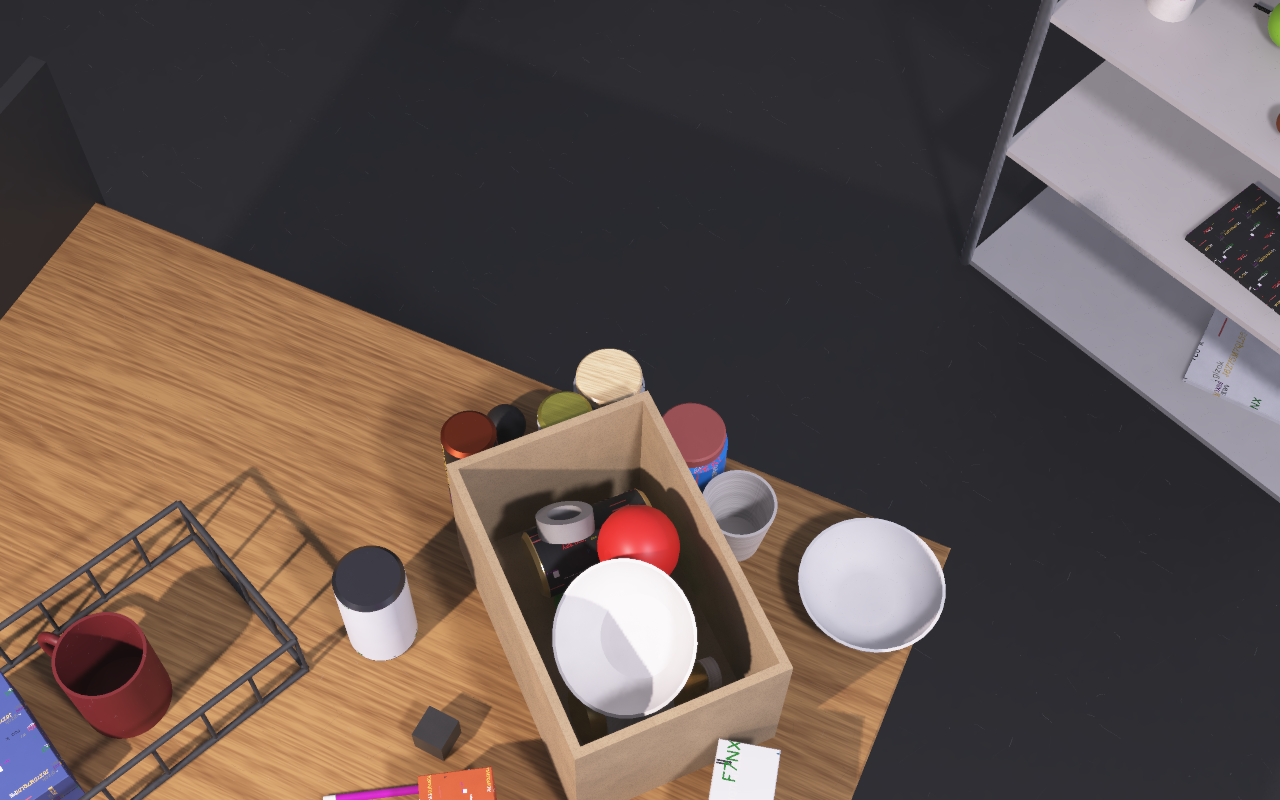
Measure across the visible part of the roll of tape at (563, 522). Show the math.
Physical span ≈ 5.2 cm
Opposite edges: (536, 522), (594, 522)
Apparent span = 594 - 536 = 58 px
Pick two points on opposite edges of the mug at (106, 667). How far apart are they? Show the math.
Physical span ≈ 12.0 cm
Opposite edges: (78, 620), (144, 731)
Apparent span = √((144 - 78)² + (731 - 620)²) = 129 px
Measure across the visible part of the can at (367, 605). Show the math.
Physical span ≈ 6.4 cm
Opposite edges: (341, 614), (409, 591)
Apparent span = √((409 - 341)² + (614 - 591)²) = 72 px
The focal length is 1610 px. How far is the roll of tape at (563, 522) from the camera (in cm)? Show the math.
Distance from the camera = focal length × physical span / apparent span = 1610 × 5.2 / 58 = 144.3 cm
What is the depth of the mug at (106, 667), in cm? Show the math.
Distance from the camera = focal length × physical span / apparent span = 1610 × 12.0 / 129 = 149.8 cm
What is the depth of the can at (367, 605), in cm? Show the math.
Distance from the camera = focal length × physical span / apparent span = 1610 × 6.4 / 72 = 143.1 cm
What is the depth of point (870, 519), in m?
1.58
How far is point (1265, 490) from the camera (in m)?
2.42
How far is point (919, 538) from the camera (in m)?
1.57
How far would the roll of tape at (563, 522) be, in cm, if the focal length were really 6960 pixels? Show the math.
Distance from the camera = focal length × physical span / apparent span = 6960 × 5.2 / 58 = 624.0 cm
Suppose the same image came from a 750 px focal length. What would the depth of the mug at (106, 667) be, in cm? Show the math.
Distance from the camera = focal length × physical span / apparent span = 750 × 12.0 / 129 = 69.8 cm
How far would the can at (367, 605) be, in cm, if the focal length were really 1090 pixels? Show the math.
Distance from the camera = focal length × physical span / apparent span = 1090 × 6.4 / 72 = 96.9 cm
